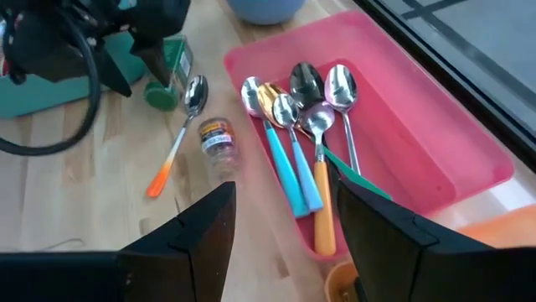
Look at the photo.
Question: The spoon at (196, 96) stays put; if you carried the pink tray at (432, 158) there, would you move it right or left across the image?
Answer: Left

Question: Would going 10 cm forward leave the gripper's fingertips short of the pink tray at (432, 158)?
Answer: Yes

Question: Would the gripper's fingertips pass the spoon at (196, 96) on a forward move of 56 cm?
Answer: Yes

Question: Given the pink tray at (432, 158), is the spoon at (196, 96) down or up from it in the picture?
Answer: Up

